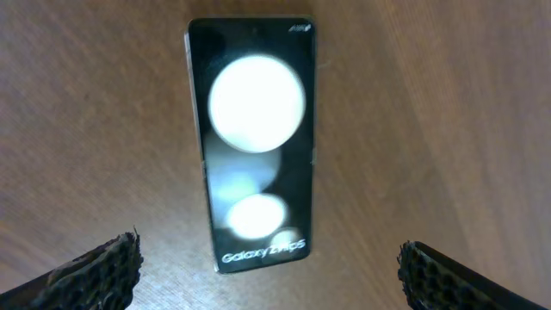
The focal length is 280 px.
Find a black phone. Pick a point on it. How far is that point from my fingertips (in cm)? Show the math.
Where the fingertips would meet: at (273, 254), depth ≈ 9.5 cm
Black phone: at (251, 54), depth ≈ 15.4 cm
Ahead = object depth − fingertip depth = 15.4 − 9.5 = 5.9 cm
Right of the fingertips ≈ -1.2 cm
Down from the fingertips ≈ -8.9 cm
Distance = √(ahead² + right² + down²) = √(5.9² + (-1.2)² + (-8.9)²) = 10.7 cm
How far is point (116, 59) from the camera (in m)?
0.15
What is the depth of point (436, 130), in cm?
22.1
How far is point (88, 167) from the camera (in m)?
0.16
